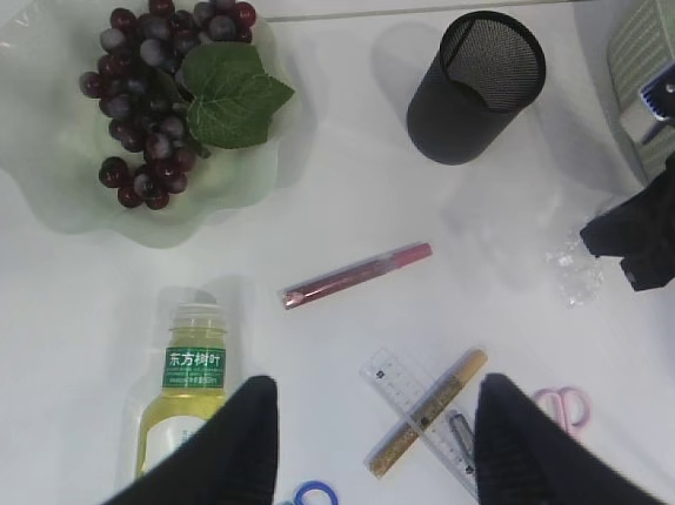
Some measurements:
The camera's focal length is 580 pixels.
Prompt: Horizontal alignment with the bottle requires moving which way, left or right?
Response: Left, as far as I can tell.

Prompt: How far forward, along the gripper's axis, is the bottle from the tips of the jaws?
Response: Looks like 22.5cm.

